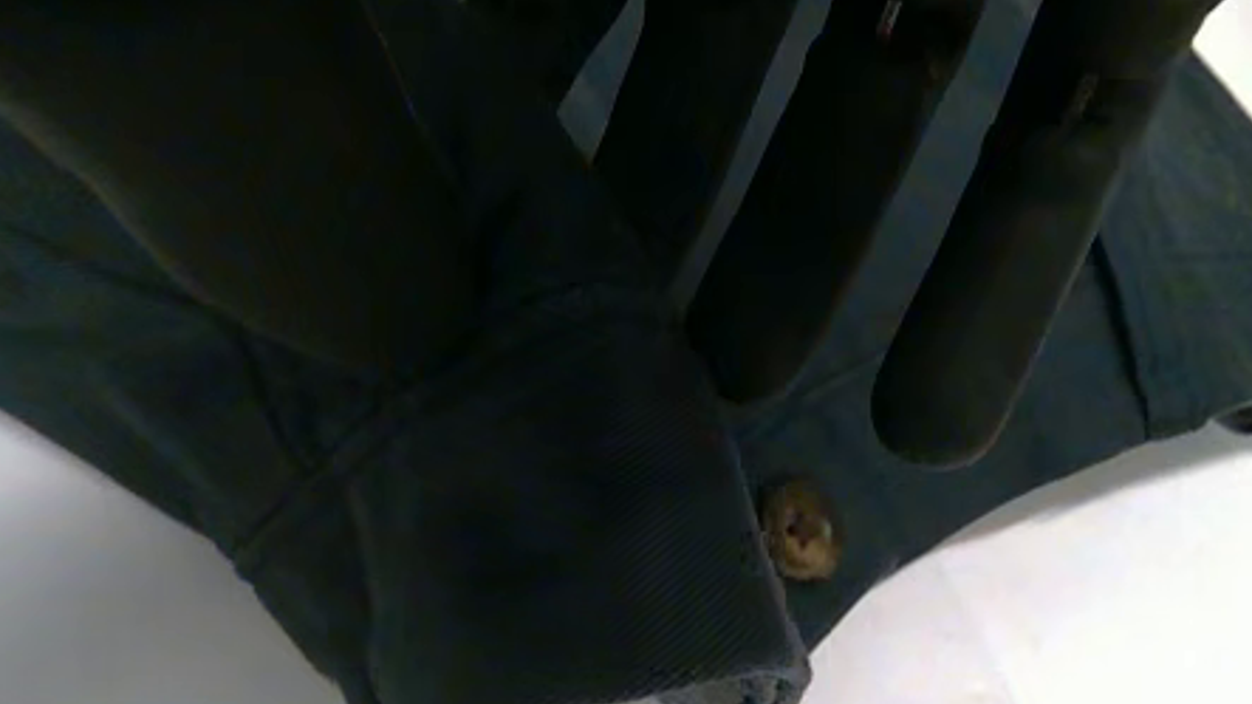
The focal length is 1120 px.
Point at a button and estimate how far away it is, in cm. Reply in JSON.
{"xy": [801, 530], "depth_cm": 22.2}
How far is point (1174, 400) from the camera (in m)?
0.299
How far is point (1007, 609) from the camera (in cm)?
24.9
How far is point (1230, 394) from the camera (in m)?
0.307
